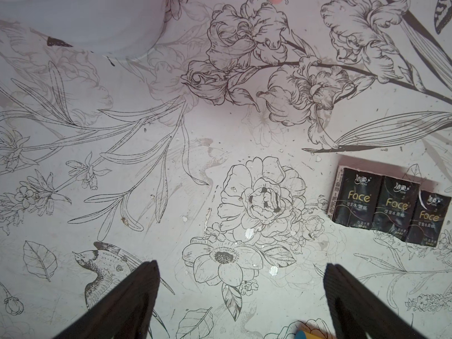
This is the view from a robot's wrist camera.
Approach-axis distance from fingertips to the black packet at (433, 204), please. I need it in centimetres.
12.0 cm.
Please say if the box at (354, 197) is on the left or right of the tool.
Right.
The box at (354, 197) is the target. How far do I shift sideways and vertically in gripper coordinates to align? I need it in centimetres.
12.4 cm to the right; 3.8 cm down.
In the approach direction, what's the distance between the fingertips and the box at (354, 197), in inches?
4.5 in.
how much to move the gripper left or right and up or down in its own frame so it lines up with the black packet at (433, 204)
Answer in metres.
0.225 m to the right; 0.051 m down.
